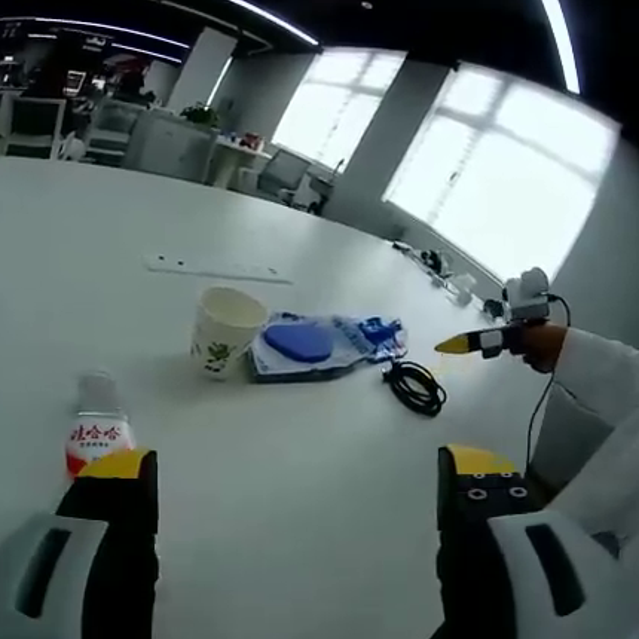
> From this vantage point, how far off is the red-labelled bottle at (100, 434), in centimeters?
16.0 cm.
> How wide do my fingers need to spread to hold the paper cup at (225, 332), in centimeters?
I'd estimate 5.9 cm.
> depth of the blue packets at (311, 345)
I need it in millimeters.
It's about 434 mm away.
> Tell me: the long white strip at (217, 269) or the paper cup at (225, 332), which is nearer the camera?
The paper cup is closer.
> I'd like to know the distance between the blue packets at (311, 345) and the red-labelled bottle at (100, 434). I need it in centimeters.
Best guess: 31.2 cm.
